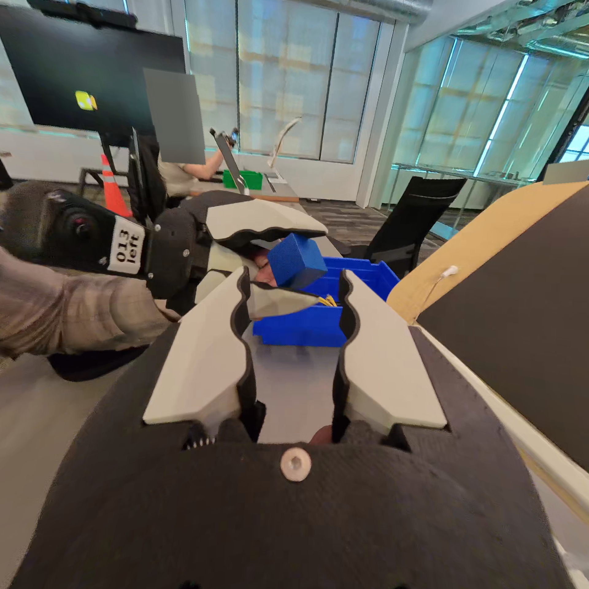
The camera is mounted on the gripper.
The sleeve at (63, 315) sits 0.33 meters from the camera.
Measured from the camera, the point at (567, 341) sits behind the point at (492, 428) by 0.13 meters.
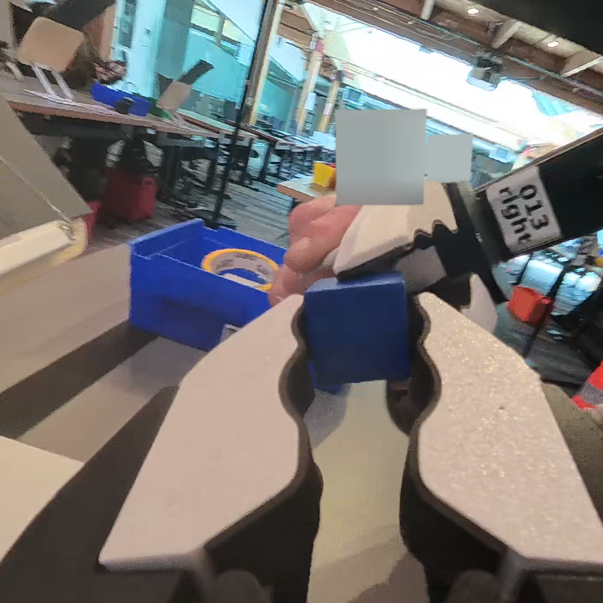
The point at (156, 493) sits 0.07 meters from the camera.
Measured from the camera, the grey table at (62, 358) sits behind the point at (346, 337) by 0.37 meters.
